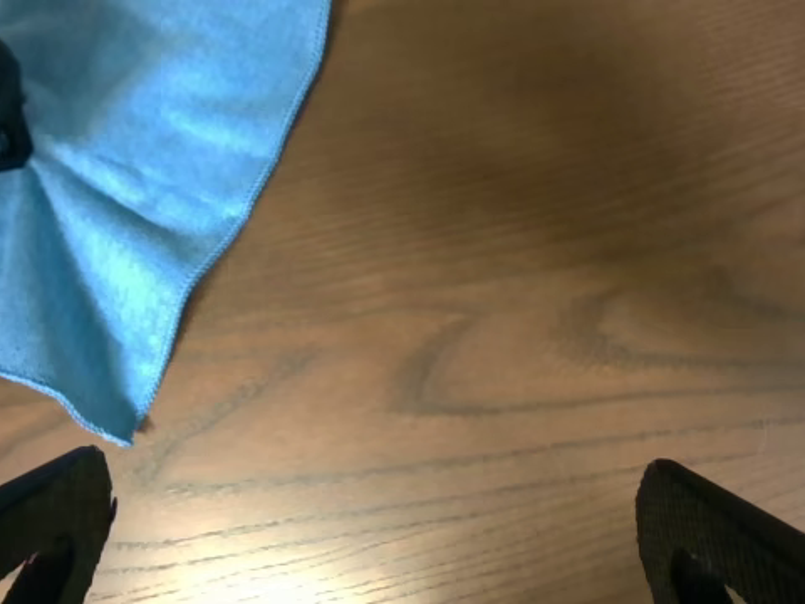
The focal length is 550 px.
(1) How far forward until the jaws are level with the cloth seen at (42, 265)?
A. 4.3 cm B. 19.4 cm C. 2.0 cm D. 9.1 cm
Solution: B. 19.4 cm
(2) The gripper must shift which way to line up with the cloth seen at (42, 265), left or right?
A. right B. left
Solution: B. left
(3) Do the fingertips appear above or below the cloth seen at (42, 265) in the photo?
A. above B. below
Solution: B. below
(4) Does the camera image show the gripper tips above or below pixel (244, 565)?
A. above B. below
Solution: A. above
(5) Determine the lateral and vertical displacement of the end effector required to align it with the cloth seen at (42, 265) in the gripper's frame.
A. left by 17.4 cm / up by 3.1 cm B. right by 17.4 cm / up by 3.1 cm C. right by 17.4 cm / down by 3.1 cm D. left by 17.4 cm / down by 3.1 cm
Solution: D. left by 17.4 cm / down by 3.1 cm
